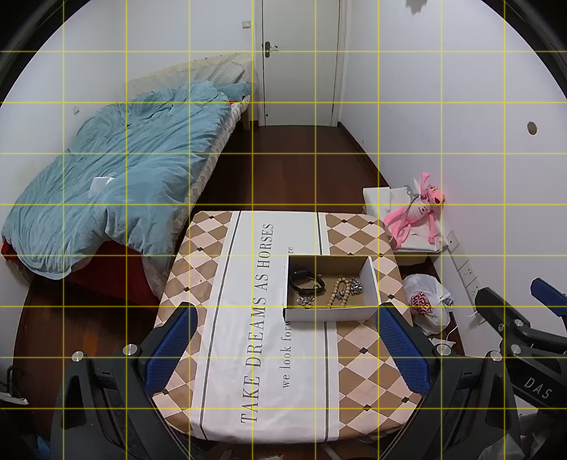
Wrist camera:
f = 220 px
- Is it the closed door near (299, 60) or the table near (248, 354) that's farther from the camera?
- the closed door
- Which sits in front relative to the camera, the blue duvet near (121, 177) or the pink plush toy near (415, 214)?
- the blue duvet
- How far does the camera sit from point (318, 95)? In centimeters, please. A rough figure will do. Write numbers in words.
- two hundred four centimetres
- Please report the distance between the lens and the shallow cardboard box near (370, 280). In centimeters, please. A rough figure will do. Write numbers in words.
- forty-two centimetres
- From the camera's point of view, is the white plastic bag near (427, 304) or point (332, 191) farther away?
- point (332, 191)
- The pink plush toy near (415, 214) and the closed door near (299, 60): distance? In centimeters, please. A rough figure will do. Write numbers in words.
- two hundred centimetres
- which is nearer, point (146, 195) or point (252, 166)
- point (146, 195)
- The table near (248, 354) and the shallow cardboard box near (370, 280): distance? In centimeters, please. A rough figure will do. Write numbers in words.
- twenty-nine centimetres
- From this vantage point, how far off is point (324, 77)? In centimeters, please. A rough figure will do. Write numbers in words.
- one hundred eighty-six centimetres
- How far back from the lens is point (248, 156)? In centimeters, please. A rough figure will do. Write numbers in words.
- one hundred seventy-nine centimetres
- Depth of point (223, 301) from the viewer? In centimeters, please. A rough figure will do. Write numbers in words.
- forty-four centimetres
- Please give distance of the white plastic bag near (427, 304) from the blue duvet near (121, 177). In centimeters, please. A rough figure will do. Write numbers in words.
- one hundred fourteen centimetres
